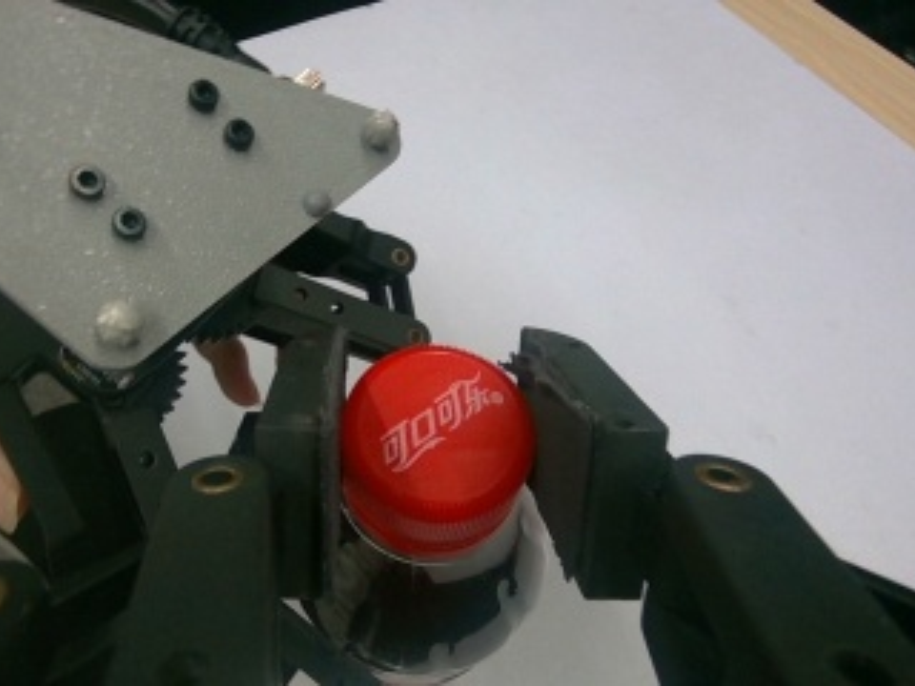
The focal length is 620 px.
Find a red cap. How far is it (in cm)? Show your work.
Position in the image: (438, 421)
Edge pixels: (437, 347), (437, 555)
Apparent span = 555 - 347 = 208 px
Actual span ≈ 3.6 cm
Depth = focal length · actual span / apparent span = 620 · 3.6 / 208 = 10.7 cm
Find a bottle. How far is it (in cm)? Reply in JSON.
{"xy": [424, 604], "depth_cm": 12.5}
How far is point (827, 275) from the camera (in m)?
0.337
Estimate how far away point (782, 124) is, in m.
0.400
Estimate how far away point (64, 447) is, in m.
0.125
